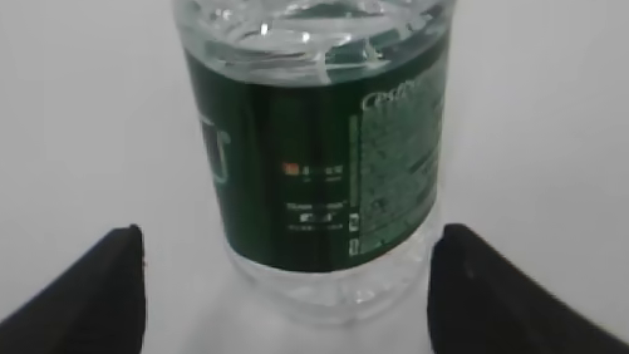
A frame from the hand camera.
fingertip-to-bottle at (317, 128) displacement:
right by 0.7 centimetres, up by 2.1 centimetres, forward by 0.9 centimetres
